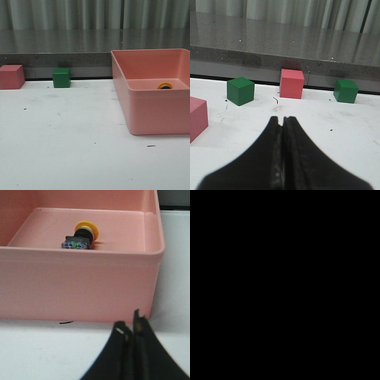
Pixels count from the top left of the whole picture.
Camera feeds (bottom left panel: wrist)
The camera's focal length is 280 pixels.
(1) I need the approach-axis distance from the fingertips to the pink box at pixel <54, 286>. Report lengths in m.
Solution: 0.158 metres
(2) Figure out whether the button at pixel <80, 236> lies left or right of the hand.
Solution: Left
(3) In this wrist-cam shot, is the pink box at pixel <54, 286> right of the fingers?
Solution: No
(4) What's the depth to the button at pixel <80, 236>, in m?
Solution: 0.415 metres
